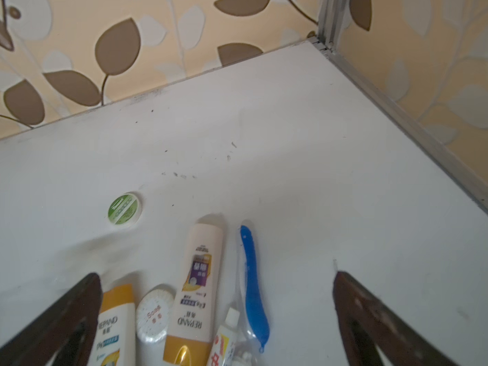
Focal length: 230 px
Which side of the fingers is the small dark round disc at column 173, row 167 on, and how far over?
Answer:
I can't see the small dark round disc here.
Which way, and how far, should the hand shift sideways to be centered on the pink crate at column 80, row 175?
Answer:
The camera can't see the pink crate from here.
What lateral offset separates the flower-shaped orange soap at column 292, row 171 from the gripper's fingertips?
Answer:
I don't see a flower-shaped orange soap.
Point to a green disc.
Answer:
column 124, row 208
